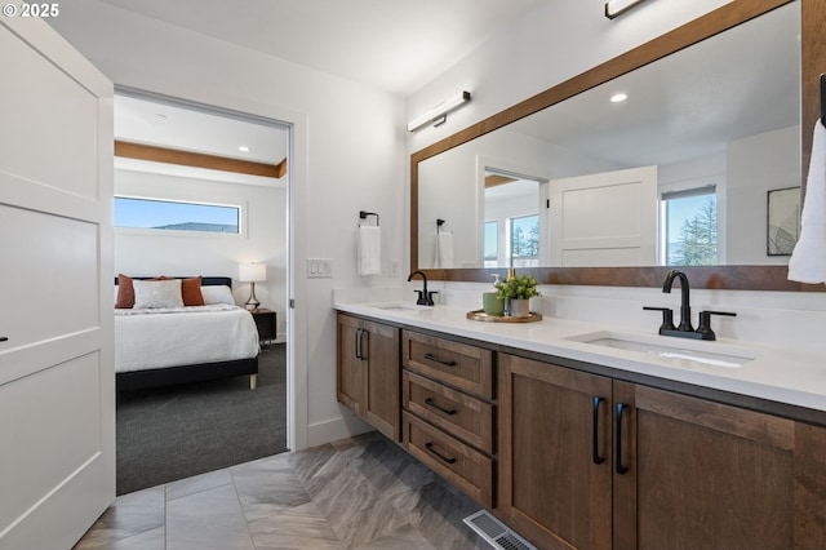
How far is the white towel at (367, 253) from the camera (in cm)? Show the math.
Edges: (369, 225), (369, 275)
Actual span ≈ 34.2 cm
Span in the image = 275 − 225 = 50 px
Focal length ≈ 380 px
Depth = focal length × actual span / span in the image = 380 × 34.2 / 50 = 259.9 cm
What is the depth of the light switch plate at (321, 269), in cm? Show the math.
Edges: (307, 268), (332, 268)
Actual span ≈ 16.7 cm
Span in the image = 332 − 307 = 25 px
Depth = focal length × actual span / span in the image = 380 × 16.7 / 25 = 253.8 cm
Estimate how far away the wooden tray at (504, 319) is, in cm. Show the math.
Edges: (466, 315), (542, 318)
Actual span ≈ 35.7 cm
Span in the image = √((542 − 466)² + (318 − 315)²) = 76 px
Depth = focal length × actual span / span in the image = 380 × 35.7 / 76 = 178.5 cm
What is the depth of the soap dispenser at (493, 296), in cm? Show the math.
Edges: (494, 273), (496, 316)
Actual span ≈ 20.7 cm
Span in the image = √((496 − 494)² + (316 − 273)²) = 43 px
Depth = focal length × actual span / span in the image = 380 × 20.7 / 43 = 182.9 cm
